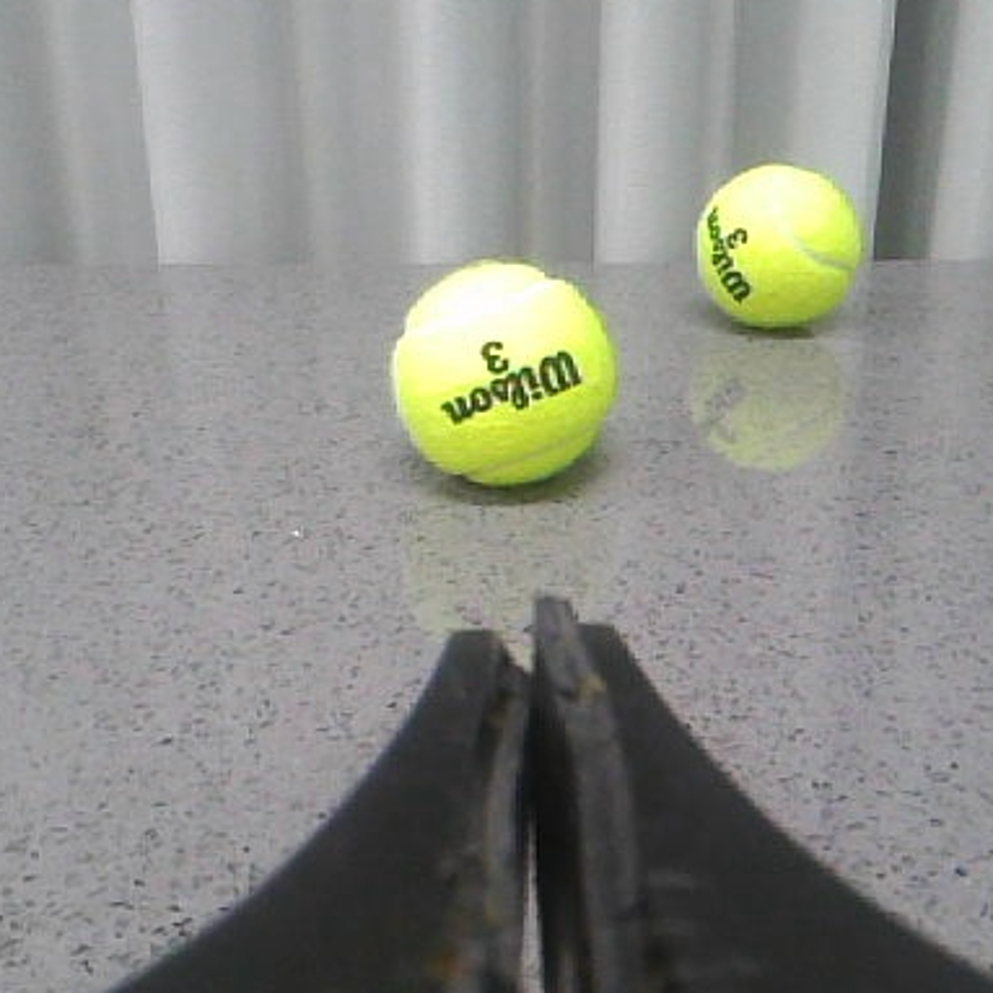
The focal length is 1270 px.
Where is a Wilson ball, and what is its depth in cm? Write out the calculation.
Pixel: (504, 361)
Endpoints: (392, 374), (615, 374)
Apparent size = 615 - 392 = 223 px
Physical size ≈ 6.9 cm
Distance from the camera = focal length × physical size / apparent size = 1270 × 6.9 / 223 = 39.3 cm
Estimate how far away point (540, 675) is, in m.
0.116
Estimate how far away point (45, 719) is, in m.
0.290
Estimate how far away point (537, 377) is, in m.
0.375
